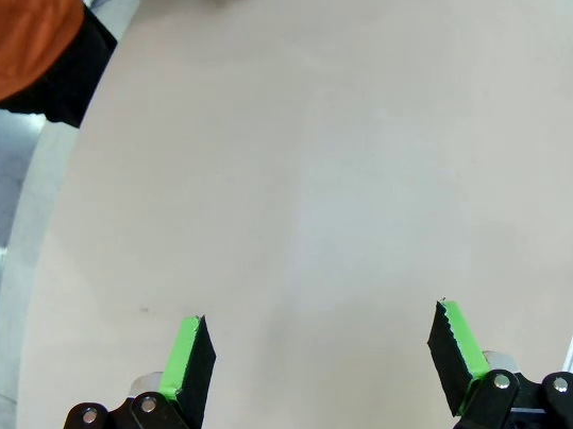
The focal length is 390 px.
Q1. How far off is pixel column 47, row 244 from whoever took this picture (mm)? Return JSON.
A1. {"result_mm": 418}

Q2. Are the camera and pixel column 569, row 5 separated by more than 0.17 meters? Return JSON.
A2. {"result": true}

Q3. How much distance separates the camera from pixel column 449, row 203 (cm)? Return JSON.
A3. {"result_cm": 35}

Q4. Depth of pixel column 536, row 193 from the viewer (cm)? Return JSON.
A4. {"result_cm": 33}

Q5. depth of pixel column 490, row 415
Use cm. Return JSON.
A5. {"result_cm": 7}

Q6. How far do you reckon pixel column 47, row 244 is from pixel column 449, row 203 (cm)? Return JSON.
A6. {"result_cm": 46}

